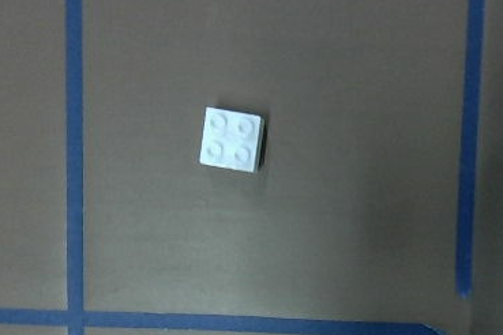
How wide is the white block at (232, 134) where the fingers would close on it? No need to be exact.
Close to 3 centimeters.
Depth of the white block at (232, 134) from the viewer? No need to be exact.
I'd estimate 37 centimeters.
